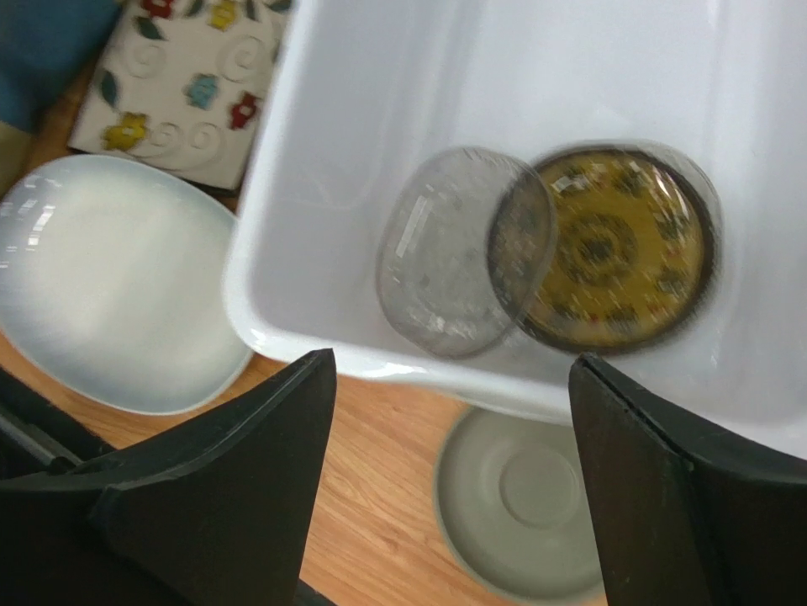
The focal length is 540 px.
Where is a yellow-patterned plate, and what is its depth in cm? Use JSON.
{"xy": [628, 279], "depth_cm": 36.4}
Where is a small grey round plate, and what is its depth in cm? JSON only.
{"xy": [512, 506], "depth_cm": 37.5}
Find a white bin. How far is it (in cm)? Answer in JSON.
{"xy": [773, 85], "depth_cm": 37.0}
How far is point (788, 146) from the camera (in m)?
0.323
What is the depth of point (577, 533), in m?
0.362
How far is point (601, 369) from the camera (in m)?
0.125
